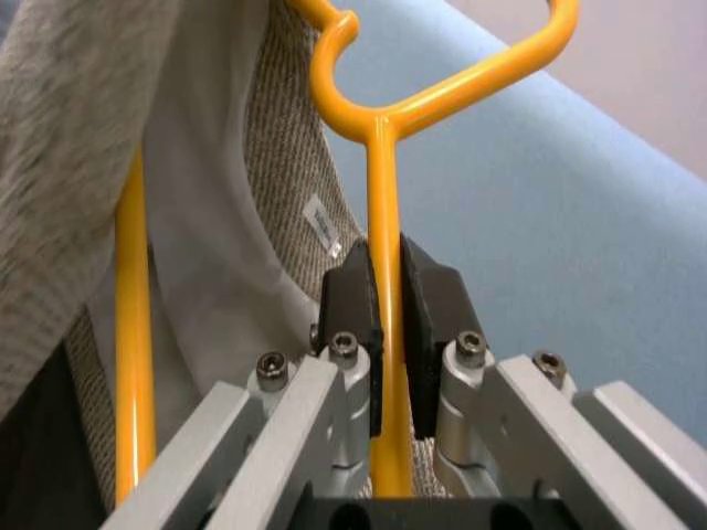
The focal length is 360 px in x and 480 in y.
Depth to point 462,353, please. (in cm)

About 8.9 cm.

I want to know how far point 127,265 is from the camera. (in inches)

About 5.0 in.

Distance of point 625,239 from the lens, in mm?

About 385 mm.

